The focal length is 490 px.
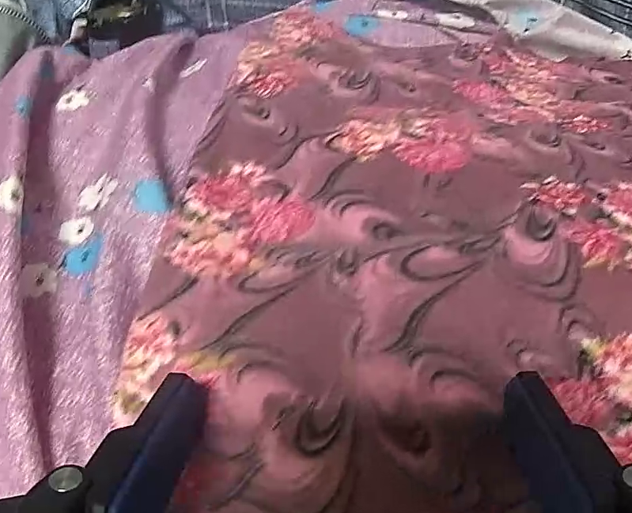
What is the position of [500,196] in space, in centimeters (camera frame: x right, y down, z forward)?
(6.2, -2.0, 15.6)

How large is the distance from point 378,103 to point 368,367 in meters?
0.128

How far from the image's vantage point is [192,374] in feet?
0.415

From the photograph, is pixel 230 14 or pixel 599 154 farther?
pixel 230 14

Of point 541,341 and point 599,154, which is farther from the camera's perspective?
point 599,154

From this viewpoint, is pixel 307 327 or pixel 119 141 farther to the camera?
pixel 119 141

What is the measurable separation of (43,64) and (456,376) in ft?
1.082

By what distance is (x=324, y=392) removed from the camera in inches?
4.75

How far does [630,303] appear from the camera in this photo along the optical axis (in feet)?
0.418

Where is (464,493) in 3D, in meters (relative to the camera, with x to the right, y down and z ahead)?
(0.036, 0.060, 0.108)

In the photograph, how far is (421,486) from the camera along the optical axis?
0.109 m

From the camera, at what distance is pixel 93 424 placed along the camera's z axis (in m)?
0.130

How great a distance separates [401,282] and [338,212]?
0.035 meters

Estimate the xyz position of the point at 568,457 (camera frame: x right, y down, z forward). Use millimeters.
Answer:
(46, 37, 76)

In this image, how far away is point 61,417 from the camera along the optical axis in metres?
0.132

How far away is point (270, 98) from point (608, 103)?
174 mm

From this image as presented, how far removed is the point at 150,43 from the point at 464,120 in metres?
0.253

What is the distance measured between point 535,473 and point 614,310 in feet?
0.225

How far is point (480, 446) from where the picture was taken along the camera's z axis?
0.372 feet

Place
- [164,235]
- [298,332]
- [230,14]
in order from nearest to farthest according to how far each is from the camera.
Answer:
[298,332]
[164,235]
[230,14]

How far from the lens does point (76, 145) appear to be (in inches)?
9.56

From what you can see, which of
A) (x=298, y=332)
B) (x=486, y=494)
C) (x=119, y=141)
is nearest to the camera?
(x=486, y=494)

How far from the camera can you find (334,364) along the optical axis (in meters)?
0.125
